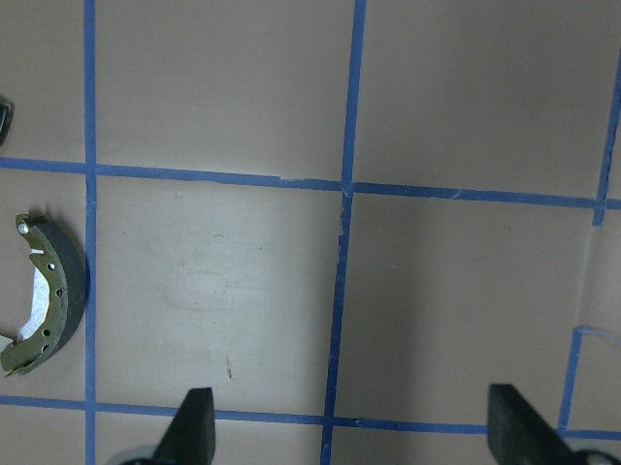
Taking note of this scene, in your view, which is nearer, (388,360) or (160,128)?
(160,128)

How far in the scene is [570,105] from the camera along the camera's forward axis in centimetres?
41.3

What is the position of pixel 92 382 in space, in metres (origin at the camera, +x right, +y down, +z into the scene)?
(-0.221, 0.149, 0.451)

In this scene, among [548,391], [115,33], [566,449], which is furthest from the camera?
[548,391]

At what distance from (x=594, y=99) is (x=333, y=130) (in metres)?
0.24

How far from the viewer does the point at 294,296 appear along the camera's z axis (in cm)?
43.9

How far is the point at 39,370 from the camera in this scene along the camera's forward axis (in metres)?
0.45

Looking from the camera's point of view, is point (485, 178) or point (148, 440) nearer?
point (485, 178)

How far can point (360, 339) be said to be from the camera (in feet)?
1.46

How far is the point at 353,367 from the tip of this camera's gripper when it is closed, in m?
0.30

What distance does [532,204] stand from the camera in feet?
1.40

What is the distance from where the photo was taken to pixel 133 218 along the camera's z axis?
16.80 inches

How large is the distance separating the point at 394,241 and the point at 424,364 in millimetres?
129

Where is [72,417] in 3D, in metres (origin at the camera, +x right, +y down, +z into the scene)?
(-0.245, 0.186, 0.456)

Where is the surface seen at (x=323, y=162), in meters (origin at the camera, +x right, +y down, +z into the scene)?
(0.010, -0.067, 0.420)

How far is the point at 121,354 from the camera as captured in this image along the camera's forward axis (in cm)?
44.7

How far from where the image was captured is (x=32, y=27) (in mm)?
401

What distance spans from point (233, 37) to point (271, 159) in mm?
113

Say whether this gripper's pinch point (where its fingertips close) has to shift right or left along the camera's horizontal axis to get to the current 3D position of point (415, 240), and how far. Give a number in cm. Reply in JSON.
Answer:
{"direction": "right", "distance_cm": 8.6}

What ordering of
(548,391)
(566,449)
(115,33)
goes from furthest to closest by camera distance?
(548,391) > (115,33) > (566,449)

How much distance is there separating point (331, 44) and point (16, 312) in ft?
1.30

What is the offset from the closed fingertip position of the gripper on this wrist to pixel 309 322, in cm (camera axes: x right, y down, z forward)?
(-1.6, 2.9, 28.3)

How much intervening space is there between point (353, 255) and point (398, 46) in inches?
7.71

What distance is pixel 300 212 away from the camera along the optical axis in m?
0.43

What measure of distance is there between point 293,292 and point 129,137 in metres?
0.21

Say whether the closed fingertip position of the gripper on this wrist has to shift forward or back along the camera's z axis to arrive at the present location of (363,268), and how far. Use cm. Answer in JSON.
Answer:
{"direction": "forward", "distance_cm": 27.5}
